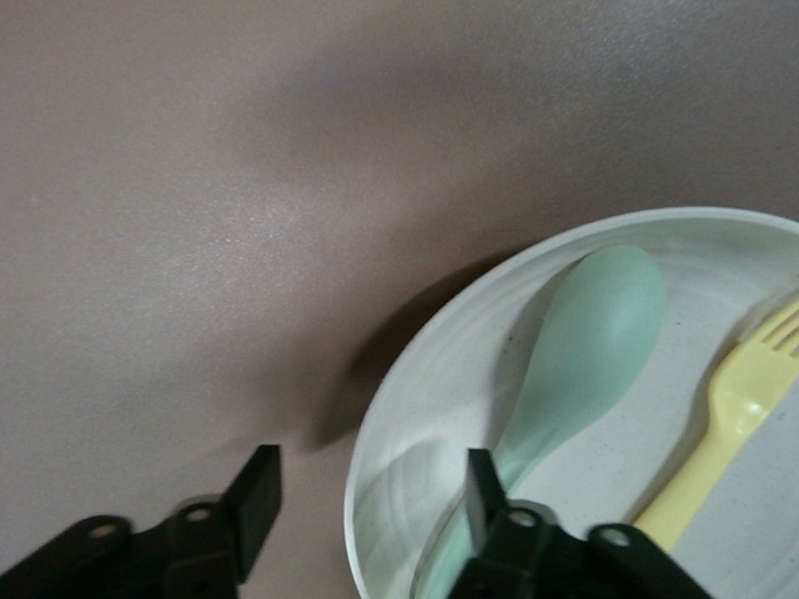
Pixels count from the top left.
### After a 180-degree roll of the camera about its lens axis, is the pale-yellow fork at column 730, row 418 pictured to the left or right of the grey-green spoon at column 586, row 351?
left

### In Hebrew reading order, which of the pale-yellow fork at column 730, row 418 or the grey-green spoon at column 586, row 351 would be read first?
the pale-yellow fork

